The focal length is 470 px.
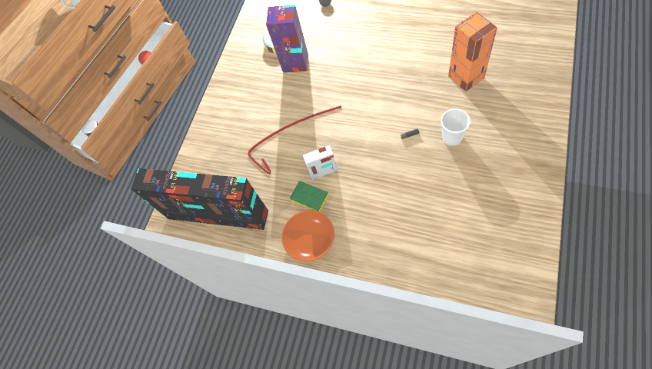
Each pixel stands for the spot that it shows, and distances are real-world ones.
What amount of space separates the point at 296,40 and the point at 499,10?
62.7 cm

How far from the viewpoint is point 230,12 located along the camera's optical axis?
96.70 inches

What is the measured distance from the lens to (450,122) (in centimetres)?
122.5

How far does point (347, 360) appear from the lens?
1644 mm

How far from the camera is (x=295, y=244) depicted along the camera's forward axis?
1.176m

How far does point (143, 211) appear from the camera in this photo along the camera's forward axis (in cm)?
202.2

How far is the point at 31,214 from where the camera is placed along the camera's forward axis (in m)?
2.098

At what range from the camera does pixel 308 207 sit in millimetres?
1200

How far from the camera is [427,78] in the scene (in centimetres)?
133.8

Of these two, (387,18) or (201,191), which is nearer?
(201,191)

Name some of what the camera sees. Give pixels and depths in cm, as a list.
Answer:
- bowl (307, 235): 118.3 cm
- cup (454, 124): 123.0 cm
- box (320, 162): 118.7 cm

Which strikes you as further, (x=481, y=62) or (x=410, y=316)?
(x=481, y=62)

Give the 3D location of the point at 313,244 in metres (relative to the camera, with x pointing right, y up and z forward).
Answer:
(-0.032, -0.150, 1.171)

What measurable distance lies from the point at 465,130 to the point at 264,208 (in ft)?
1.783

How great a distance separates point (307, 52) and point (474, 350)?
0.997m

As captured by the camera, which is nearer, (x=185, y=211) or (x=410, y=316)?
(x=410, y=316)

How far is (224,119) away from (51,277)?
46.16 inches

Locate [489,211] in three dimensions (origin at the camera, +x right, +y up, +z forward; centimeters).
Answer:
(40.1, -6.7, 114.5)
